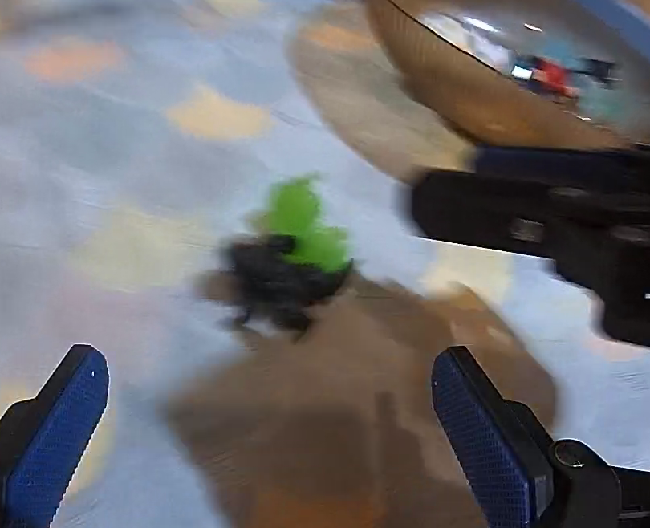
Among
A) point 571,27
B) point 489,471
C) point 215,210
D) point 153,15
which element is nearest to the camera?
point 489,471

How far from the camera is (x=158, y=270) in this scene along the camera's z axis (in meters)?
0.182

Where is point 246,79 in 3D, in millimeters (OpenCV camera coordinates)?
(-44, -107, 269)

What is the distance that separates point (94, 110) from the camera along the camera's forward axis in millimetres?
209

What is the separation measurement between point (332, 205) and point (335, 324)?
0.206 ft

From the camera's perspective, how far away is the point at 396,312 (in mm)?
198

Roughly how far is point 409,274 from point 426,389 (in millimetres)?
54

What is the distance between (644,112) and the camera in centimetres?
32.7

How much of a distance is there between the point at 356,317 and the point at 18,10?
0.247 m

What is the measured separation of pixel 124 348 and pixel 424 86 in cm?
21.2

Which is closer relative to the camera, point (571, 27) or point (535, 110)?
point (535, 110)

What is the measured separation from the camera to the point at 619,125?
35.2cm

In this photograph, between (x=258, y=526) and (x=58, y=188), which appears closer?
(x=258, y=526)

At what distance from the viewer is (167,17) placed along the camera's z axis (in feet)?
0.901

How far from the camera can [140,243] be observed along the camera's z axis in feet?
0.612

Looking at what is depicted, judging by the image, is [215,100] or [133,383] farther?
[215,100]

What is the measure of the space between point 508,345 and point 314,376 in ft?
0.288

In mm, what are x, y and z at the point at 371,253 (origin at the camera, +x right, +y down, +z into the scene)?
(20, -5, 214)

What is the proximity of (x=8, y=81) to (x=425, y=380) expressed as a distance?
245mm

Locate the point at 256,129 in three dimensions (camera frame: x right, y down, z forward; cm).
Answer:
(-3.5, -6.9, 24.6)

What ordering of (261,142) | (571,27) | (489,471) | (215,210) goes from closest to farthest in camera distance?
(489,471), (215,210), (261,142), (571,27)

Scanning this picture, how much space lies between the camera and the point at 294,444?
156mm

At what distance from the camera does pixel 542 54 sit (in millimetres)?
340
